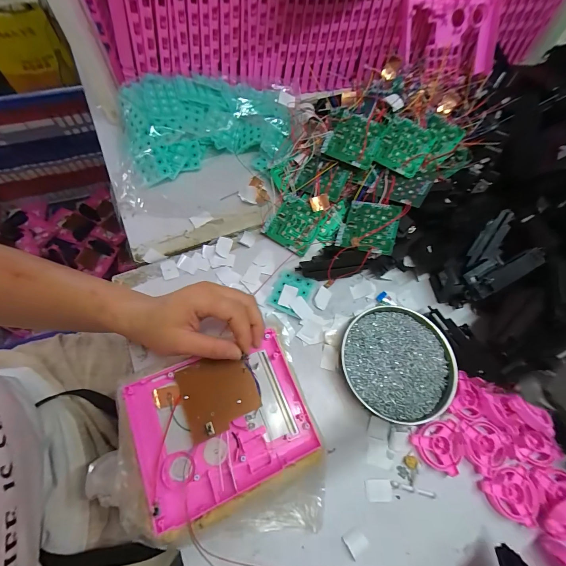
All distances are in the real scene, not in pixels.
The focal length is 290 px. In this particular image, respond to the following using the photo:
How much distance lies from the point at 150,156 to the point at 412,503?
0.549 metres

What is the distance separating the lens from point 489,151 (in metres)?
0.380

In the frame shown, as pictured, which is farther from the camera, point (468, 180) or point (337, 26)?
point (337, 26)

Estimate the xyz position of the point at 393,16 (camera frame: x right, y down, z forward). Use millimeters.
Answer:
(178, -432, 463)

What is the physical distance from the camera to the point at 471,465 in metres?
0.327

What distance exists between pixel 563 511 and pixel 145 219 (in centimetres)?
59.6

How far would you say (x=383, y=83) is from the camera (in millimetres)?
447

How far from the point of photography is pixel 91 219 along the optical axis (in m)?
1.141

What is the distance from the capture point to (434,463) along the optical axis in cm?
31.3

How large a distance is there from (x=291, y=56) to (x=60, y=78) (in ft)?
4.655

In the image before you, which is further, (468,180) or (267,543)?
(468,180)

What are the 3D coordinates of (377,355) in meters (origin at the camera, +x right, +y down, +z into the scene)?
(0.117, 0.090, 0.354)

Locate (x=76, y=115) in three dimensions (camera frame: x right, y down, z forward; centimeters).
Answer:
(-67.6, -55.0, 93.9)

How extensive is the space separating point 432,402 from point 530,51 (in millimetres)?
701

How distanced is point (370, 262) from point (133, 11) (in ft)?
1.531

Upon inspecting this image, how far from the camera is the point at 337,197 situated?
16.65 inches

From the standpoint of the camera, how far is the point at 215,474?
27.5 cm

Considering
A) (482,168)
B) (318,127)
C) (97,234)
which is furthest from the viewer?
(97,234)

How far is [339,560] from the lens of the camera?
0.282 metres

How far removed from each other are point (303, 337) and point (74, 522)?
0.307 metres

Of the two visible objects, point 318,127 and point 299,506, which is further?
point 318,127

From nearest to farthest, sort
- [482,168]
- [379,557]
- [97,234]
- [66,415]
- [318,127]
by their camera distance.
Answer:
[379,557] < [66,415] < [482,168] < [318,127] < [97,234]

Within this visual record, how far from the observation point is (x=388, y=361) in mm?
350
